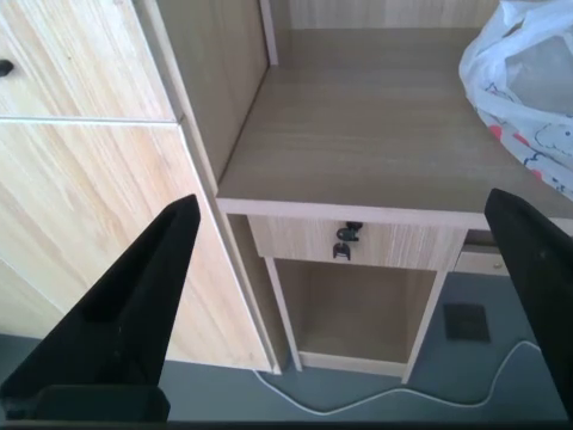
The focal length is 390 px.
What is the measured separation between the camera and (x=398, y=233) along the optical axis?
0.497 meters

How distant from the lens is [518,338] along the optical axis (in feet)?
3.185

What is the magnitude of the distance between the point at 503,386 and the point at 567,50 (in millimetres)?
759

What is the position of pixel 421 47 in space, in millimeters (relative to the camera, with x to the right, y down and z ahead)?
(235, -289, 669)

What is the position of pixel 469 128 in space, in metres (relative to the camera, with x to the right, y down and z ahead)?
(0.252, -0.118, 0.526)

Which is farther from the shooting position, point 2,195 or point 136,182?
point 2,195

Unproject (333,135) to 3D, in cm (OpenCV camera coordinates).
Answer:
(6.7, -10.9, 54.3)

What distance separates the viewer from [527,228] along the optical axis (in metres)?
0.106

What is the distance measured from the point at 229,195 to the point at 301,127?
0.154m

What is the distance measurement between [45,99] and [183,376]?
31.67 inches

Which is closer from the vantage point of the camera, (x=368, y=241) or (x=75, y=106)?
(x=75, y=106)

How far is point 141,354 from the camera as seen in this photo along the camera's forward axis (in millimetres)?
93

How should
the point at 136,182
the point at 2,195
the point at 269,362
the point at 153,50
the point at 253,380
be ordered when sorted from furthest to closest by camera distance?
1. the point at 253,380
2. the point at 269,362
3. the point at 2,195
4. the point at 136,182
5. the point at 153,50

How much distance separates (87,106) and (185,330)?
53.1 cm

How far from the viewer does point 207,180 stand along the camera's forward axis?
18.97 inches

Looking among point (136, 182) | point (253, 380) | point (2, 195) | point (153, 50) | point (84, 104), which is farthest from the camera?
point (253, 380)

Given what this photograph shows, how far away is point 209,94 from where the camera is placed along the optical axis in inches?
18.06

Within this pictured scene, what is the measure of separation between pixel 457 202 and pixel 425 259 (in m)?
0.117

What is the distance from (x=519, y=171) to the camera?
0.466 meters

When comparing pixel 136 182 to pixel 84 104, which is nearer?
pixel 84 104

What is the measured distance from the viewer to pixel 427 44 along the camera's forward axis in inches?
26.48

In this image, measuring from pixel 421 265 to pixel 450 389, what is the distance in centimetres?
56.3

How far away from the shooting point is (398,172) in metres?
0.486
